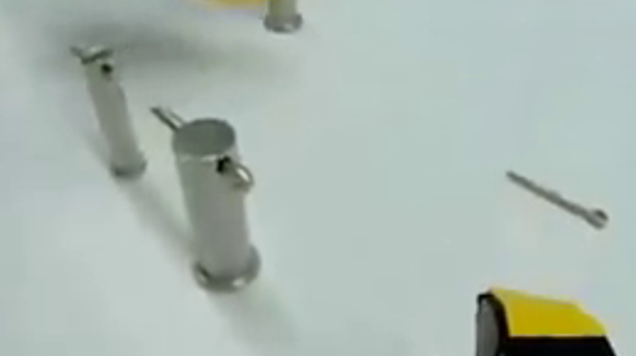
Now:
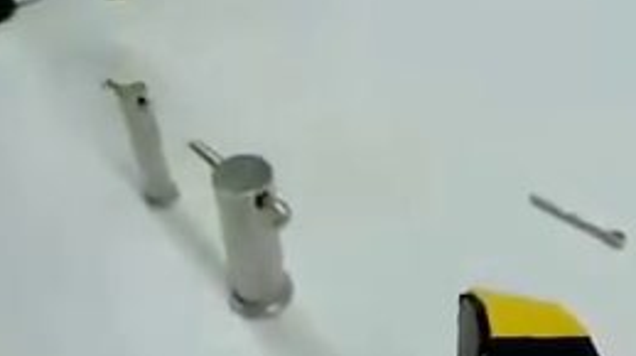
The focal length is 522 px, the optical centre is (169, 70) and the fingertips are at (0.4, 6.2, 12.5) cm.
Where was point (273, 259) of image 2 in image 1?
[239, 230]
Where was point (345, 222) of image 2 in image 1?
[316, 192]
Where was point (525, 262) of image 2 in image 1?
[501, 240]
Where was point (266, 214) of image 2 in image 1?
[227, 179]
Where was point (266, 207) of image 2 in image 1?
[228, 172]
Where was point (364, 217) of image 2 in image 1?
[336, 190]
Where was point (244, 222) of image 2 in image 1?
[207, 190]
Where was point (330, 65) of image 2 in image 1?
[305, 39]
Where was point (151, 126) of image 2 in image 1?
[116, 94]
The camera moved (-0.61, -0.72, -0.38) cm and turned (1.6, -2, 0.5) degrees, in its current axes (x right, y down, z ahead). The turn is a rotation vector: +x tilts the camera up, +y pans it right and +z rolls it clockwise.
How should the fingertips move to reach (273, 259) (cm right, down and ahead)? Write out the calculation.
Match in image 1: (239, 230)
Lens distortion: too large to triangulate
Depth by eye ≈ 16.7 cm
Right of the camera ≈ 3.5 cm
Down from the camera ≈ 6.4 cm
Offset = (right, down, depth) - fingertips = (3.5, 6.4, 16.7) - (0.4, 6.2, 12.5) = (3.1, 0.2, 4.2) cm
Between the fingers? no
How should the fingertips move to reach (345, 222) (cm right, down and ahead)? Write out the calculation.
Match in image 1: (316, 192)
Lens distortion: too large to triangulate
Depth by eye ≈ 20.9 cm
Right of the camera ≈ 7.5 cm
Down from the camera ≈ 6.5 cm
Offset = (right, down, depth) - fingertips = (7.5, 6.5, 20.9) - (0.4, 6.2, 12.5) = (7.1, 0.3, 8.4) cm
Between the fingers? no
